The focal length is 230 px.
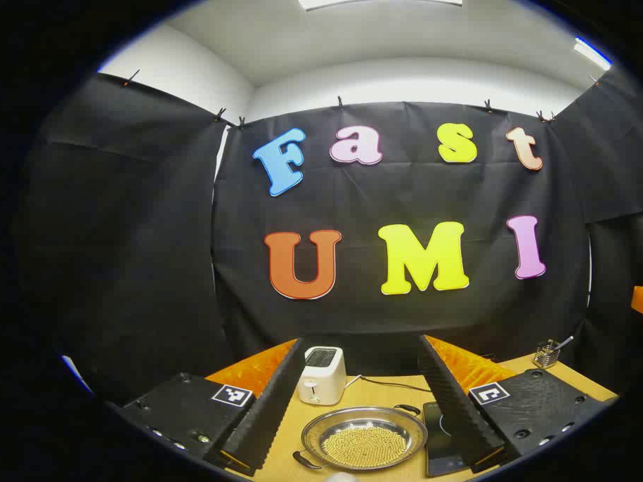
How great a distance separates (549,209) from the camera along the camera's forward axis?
56.0cm

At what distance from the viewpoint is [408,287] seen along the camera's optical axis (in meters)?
0.708

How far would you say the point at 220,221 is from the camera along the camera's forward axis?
0.909 metres

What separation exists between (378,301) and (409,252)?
0.224 meters

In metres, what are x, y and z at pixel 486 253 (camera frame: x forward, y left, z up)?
(0.652, -0.591, -0.050)

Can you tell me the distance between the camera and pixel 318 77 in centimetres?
115.8

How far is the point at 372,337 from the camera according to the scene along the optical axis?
0.724 metres

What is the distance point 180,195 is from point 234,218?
26.2 centimetres

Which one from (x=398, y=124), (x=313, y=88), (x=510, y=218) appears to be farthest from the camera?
(x=313, y=88)

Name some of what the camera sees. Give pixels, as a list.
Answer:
- pot (364, 438)
- handle (306, 462)

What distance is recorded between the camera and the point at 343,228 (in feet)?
2.588

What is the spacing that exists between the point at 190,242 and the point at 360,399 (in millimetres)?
856

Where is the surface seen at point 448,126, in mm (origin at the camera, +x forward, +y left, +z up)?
(705, -497, 552)

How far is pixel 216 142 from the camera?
877 millimetres

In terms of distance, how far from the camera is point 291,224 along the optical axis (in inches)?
33.54

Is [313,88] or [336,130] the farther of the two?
[313,88]

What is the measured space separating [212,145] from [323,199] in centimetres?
60.9

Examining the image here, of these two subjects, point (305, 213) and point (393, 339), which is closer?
point (393, 339)
